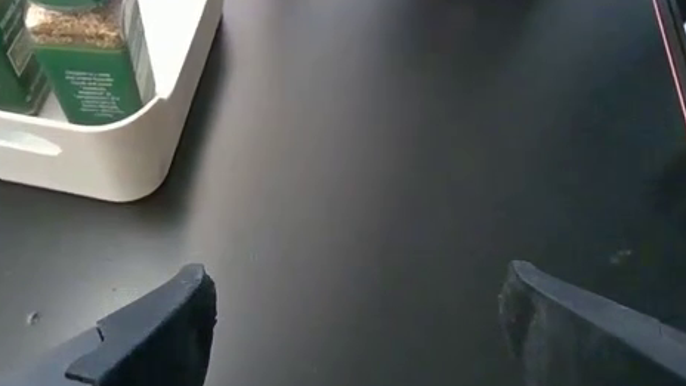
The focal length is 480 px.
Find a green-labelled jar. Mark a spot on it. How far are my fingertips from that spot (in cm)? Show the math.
Where the fingertips would meet: pixel (357, 291), depth ~ 11.0 cm
Green-labelled jar: pixel (83, 15), depth ~ 20.1 cm
Ahead = object depth - fingertip depth = 20.1 - 11.0 = 9.1 cm
Right of the fingertips ~ -10.7 cm
Down from the fingertips ~ -10.0 cm
Total distance = sqrt(ahead**2 + right**2 + down**2) = sqrt(9.1**2 + (-10.7)**2 + (-10.0)**2) = 17.2 cm
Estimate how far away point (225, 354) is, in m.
0.241
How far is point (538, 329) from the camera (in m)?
0.090
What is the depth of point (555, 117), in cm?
35.1
